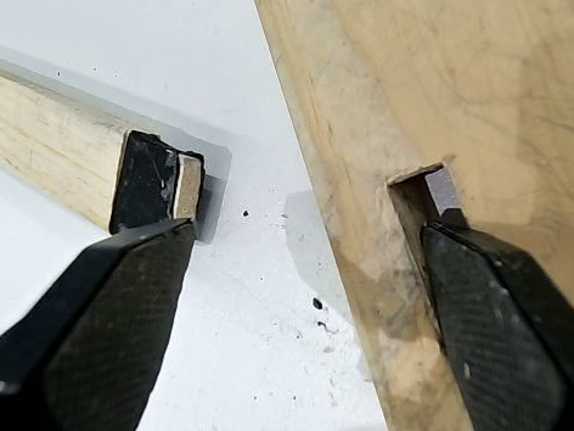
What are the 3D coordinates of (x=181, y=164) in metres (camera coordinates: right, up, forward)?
(-0.036, 0.018, 0.132)

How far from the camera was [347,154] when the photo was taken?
104 mm

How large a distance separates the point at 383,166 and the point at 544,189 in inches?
1.55

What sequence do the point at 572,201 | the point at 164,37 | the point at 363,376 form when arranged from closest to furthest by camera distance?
the point at 572,201 → the point at 363,376 → the point at 164,37

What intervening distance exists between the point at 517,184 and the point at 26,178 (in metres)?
0.19

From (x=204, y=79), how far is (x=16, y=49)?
110mm

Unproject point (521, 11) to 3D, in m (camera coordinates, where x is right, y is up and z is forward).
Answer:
(0.060, 0.052, 0.089)

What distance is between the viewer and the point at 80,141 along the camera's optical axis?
0.15 metres

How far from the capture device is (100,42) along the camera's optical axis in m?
0.17

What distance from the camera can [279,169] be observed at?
13.4cm

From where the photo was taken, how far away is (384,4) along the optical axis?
0.10m

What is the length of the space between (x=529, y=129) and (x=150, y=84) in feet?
0.45

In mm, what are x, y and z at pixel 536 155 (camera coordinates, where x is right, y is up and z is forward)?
(62, 15, 86)

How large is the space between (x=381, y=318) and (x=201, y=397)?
84 millimetres

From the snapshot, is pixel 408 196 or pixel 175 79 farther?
pixel 175 79

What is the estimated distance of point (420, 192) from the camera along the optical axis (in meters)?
0.10

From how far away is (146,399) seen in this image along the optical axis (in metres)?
0.08

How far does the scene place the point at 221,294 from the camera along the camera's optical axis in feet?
0.46

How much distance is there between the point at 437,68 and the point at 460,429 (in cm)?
9.2

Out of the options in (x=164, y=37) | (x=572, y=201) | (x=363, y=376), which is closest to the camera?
(x=572, y=201)

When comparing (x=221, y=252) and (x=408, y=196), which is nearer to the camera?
(x=408, y=196)

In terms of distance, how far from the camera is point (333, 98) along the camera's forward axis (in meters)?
0.11
